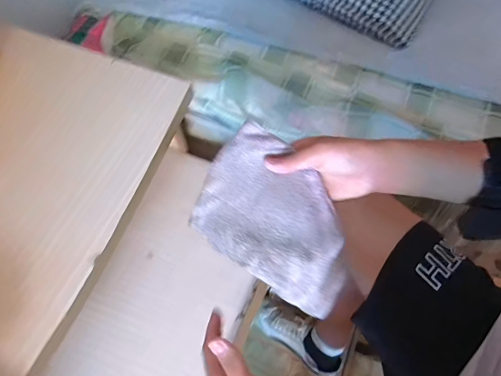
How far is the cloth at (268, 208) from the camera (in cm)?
38.9
